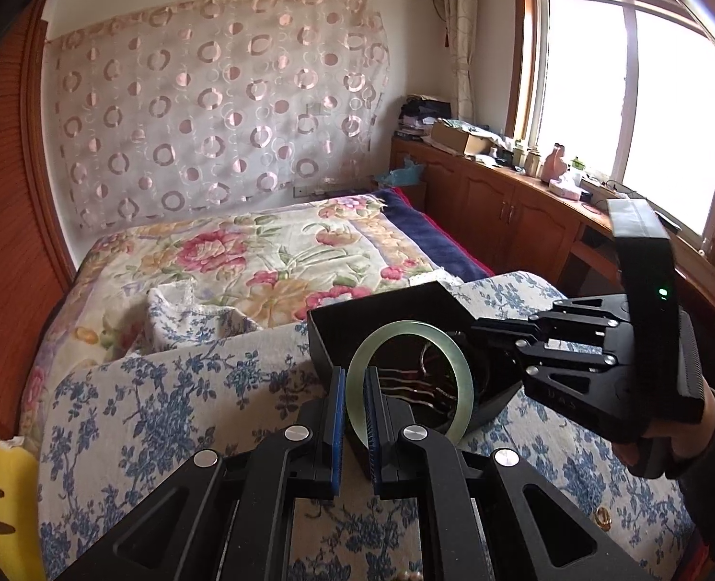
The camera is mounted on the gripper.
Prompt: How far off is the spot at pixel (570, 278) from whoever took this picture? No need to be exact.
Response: 119 centimetres

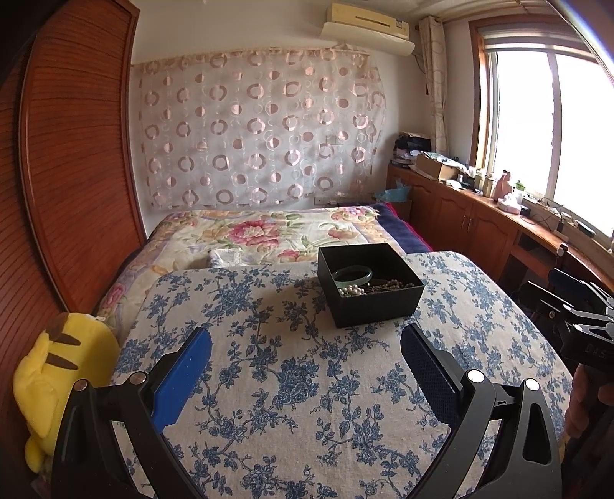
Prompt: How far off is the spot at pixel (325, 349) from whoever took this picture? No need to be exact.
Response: 28 centimetres

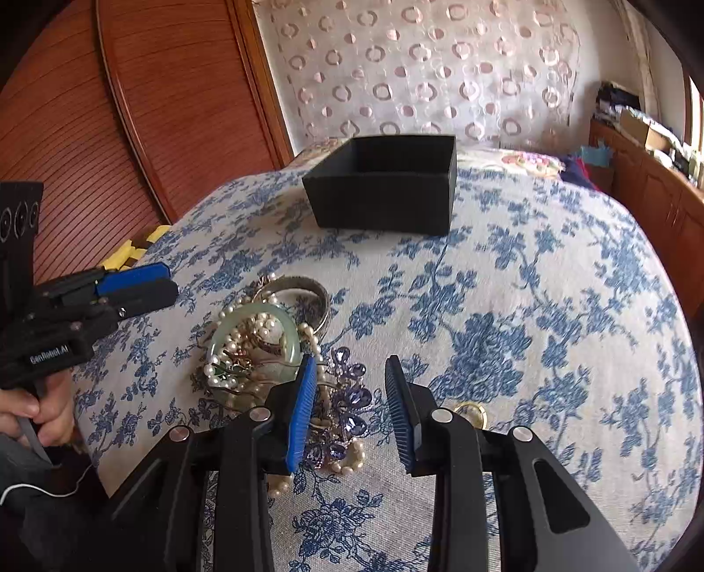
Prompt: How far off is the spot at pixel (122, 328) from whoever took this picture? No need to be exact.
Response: 23 centimetres

